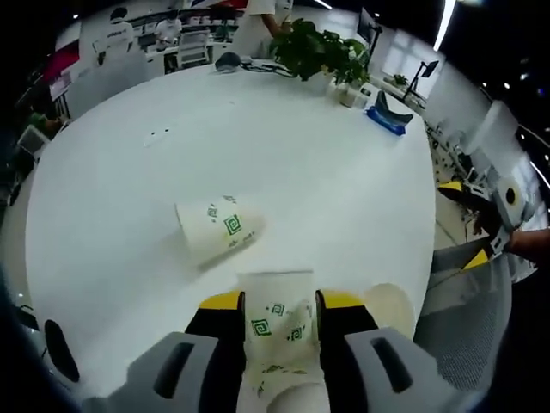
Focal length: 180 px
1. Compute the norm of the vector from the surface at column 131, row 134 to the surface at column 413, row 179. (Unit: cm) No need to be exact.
74 centimeters
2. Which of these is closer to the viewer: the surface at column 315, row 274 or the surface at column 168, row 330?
The surface at column 168, row 330
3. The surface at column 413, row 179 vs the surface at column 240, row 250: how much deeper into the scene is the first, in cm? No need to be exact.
19 centimeters
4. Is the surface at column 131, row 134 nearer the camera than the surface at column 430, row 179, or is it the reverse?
The surface at column 131, row 134
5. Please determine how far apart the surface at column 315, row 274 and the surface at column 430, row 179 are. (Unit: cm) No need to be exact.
54 centimeters
